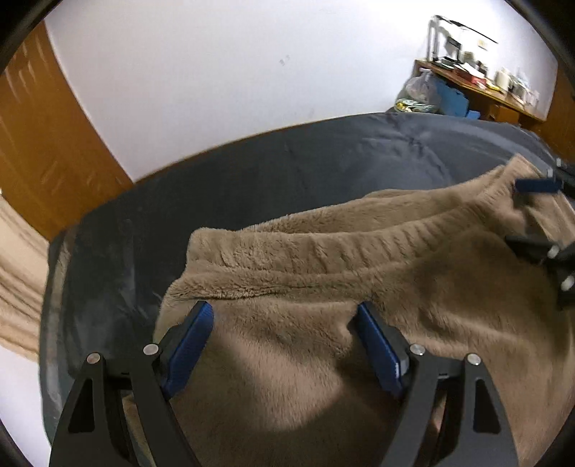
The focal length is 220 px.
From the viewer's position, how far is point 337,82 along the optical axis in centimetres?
105.6

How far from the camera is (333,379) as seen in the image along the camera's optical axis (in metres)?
0.088

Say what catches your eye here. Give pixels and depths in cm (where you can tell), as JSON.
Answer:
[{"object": "cluttered wooden desk", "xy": [478, 82]}, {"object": "dark grey bed cover", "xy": [252, 172], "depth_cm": 21.9}, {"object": "tan fleece garment", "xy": [323, 287], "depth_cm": 11.5}, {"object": "white wall", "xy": [216, 90], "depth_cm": 97.0}]

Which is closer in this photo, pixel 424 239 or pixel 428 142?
pixel 424 239

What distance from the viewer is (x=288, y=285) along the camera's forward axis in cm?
11.9

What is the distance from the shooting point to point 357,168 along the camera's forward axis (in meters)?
0.200

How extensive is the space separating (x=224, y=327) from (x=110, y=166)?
1536mm

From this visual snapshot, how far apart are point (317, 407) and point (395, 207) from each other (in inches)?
5.00

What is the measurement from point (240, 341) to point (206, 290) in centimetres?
3.6

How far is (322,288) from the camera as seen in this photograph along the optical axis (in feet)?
0.378

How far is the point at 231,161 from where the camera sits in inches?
9.28

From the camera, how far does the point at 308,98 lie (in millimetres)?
1134

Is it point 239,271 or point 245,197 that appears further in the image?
point 245,197

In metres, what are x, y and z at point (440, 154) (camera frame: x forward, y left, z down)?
(0.200, -0.189, -0.110)

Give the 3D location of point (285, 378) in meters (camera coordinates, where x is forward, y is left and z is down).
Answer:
(0.091, -0.001, 0.062)

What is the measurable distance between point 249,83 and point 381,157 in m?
1.160

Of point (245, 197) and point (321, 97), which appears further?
point (321, 97)

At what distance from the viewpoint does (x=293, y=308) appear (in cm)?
10.9
